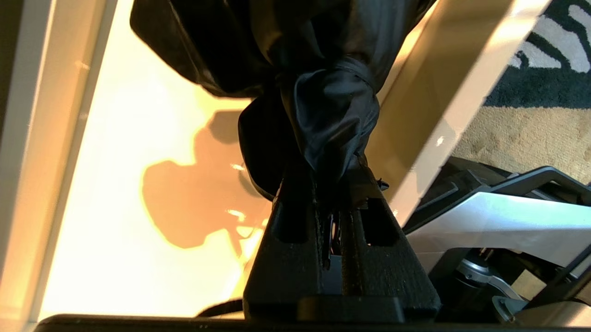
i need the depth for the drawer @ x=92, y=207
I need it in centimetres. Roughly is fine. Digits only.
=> 26
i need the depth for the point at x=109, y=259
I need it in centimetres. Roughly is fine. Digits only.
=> 29
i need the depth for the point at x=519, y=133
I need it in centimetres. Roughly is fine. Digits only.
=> 69
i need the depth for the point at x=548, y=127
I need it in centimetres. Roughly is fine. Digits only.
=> 71
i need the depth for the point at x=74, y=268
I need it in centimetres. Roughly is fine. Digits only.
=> 28
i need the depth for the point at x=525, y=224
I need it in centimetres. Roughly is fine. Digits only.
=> 46
